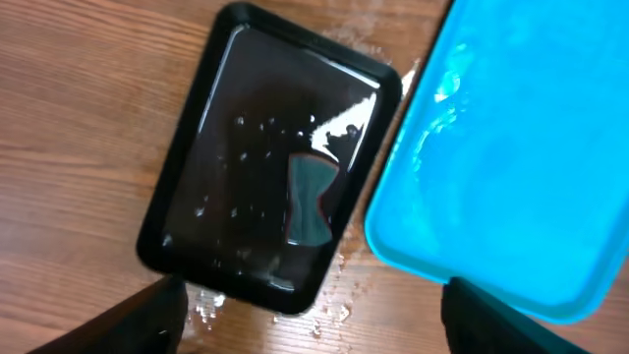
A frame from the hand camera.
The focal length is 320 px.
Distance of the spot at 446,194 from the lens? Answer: 36.1 cm
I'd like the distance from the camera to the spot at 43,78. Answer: 31.9 cm
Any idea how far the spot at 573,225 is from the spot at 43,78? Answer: 60.4 cm
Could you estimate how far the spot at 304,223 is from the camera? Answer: 34.3 cm
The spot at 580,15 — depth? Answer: 33.8 cm
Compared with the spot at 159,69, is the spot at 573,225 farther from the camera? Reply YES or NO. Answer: YES
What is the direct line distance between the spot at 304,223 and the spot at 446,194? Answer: 16.4 cm
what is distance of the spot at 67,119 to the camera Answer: 32.6 cm
